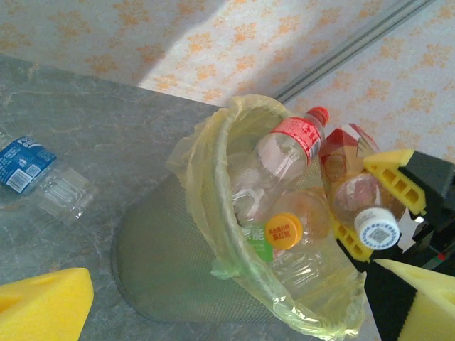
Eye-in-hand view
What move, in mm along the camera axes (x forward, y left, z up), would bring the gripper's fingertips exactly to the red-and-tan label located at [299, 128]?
[225, -85, 84]
